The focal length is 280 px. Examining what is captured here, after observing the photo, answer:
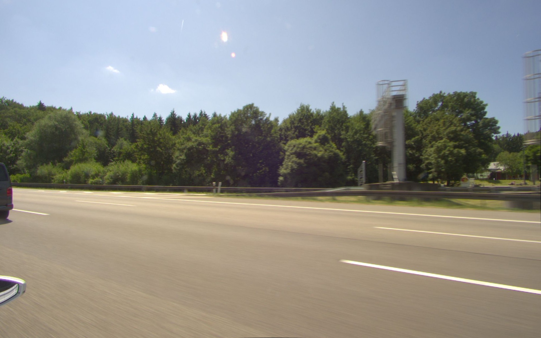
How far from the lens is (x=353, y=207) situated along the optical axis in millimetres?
14180

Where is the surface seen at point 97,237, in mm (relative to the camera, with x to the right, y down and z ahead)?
(-4284, 1500, 6816)

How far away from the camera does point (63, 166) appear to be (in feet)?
178

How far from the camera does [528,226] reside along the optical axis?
858cm

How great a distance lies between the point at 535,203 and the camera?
12.8 m

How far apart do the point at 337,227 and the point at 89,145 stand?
70.6m

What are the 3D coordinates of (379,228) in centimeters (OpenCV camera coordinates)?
(319, 152, 810)

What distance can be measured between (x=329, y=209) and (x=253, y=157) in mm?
28798

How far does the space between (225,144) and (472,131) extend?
170 ft

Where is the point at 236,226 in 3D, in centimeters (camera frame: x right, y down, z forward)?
(-104, 150, 832)

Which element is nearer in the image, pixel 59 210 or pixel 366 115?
pixel 59 210

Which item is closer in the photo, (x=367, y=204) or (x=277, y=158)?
(x=367, y=204)

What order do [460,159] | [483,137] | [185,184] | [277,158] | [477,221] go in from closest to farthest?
[477,221]
[277,158]
[185,184]
[460,159]
[483,137]

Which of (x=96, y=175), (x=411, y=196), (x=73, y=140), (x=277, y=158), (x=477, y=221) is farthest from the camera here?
(x=73, y=140)

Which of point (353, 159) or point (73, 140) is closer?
point (353, 159)

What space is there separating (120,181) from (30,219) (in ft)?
120

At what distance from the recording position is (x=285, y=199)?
18.1m

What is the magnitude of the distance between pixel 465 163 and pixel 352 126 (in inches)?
789

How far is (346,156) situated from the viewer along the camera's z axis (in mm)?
43193

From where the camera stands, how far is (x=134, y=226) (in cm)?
827

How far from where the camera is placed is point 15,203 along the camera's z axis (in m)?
8.70

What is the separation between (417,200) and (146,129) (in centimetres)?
3868

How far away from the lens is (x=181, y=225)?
8462 mm
